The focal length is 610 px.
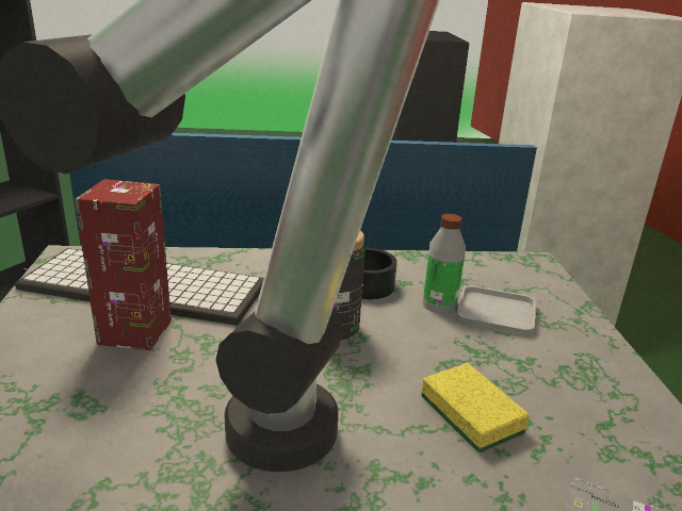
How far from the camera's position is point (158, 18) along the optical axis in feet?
1.432

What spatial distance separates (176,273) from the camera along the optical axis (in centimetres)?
99.4

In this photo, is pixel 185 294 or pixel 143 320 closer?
pixel 143 320

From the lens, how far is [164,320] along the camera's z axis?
33.99 inches

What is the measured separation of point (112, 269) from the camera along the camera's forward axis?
77.6cm

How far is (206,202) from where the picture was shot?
127.3 cm

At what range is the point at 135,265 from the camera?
0.769m

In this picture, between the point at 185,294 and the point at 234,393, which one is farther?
the point at 185,294

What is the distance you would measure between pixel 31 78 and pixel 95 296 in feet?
1.326

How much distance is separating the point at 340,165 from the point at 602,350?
576 mm

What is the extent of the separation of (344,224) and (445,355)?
1.266ft

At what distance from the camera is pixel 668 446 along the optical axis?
2.297 feet

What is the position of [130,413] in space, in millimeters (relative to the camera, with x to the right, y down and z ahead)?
(-243, 183, 713)

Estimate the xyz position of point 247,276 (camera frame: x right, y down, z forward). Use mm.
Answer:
(-151, 34, 991)

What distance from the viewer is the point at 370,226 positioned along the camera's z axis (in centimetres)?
132.3

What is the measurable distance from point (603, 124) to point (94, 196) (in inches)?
65.42

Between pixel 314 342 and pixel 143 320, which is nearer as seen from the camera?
pixel 314 342
